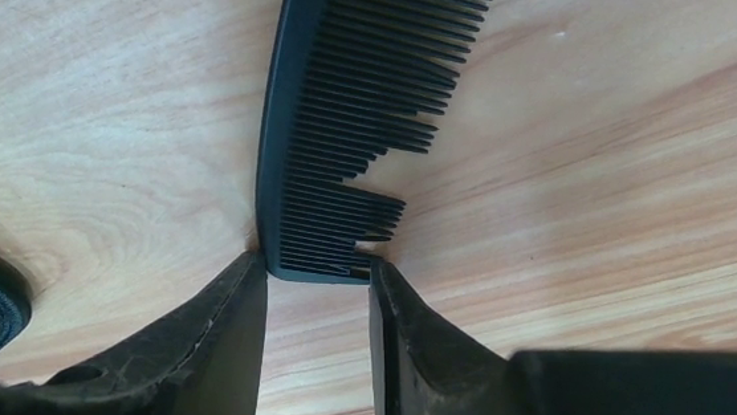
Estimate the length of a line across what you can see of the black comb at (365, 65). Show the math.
Physical size ≈ 3.6 cm
Edges: (277, 28), (446, 99)
Apparent size = sqrt((446 - 277)^2 + (99 - 28)^2) = 183 px
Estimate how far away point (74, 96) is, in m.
0.119
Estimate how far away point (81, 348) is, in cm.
17.9
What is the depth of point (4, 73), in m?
0.116
